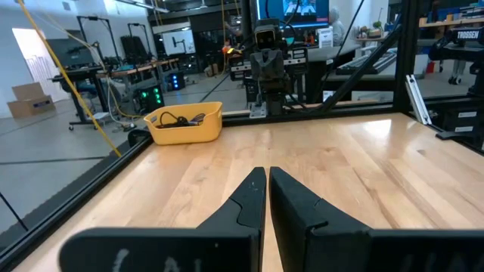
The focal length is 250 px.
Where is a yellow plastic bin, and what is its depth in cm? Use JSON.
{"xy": [200, 133], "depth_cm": 64.4}
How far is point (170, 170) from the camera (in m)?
0.53
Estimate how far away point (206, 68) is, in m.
5.83
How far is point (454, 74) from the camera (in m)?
3.90
